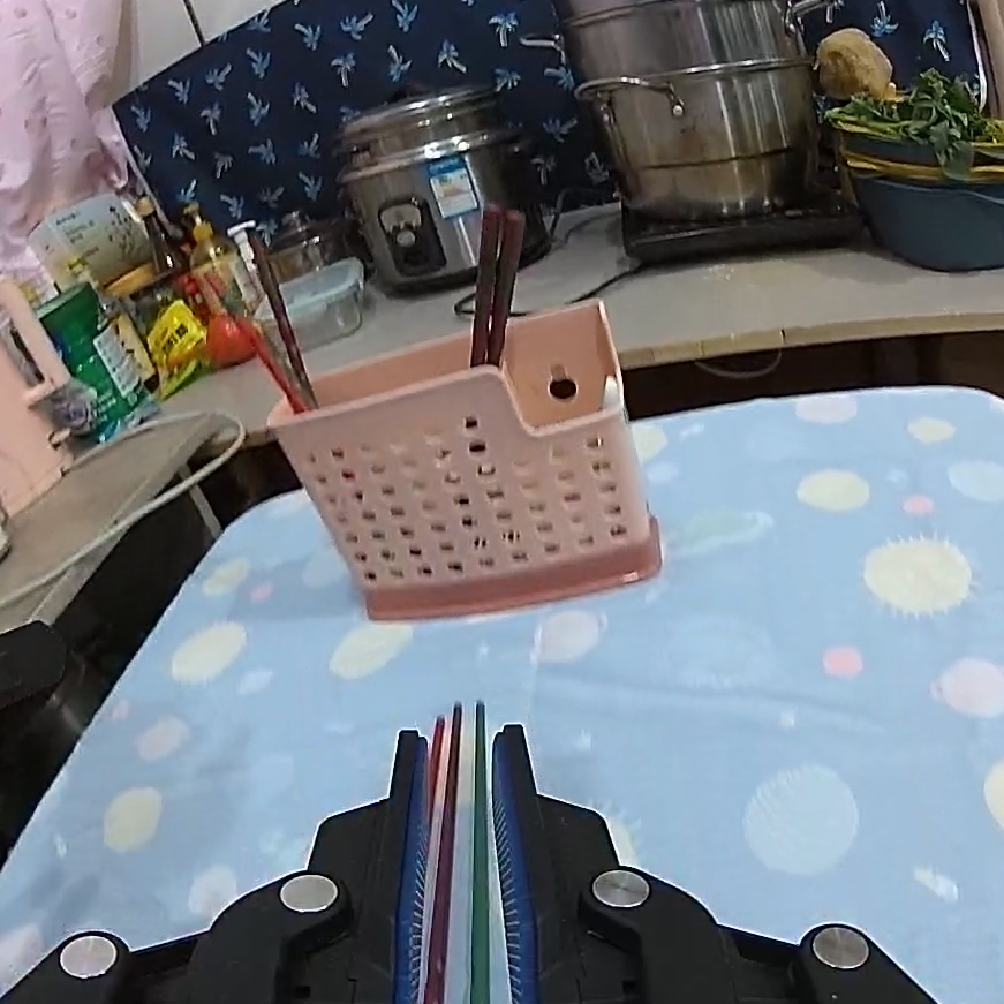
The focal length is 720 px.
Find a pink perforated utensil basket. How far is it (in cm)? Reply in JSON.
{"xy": [461, 492], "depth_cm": 37.2}
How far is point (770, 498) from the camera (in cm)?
40.8
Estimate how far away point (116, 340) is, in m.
0.83
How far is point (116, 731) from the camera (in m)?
0.44
